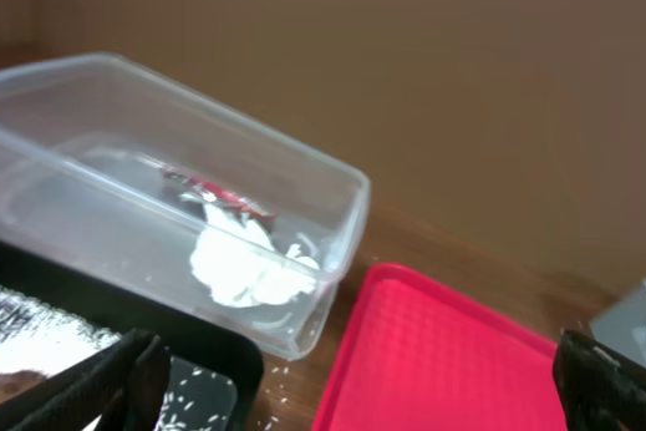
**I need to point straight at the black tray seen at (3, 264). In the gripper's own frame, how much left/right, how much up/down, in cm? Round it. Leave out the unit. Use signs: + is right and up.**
-25, -9

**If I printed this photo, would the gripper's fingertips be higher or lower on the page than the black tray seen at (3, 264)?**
lower

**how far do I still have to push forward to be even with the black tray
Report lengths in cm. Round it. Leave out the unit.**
17

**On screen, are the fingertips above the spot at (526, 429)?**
yes

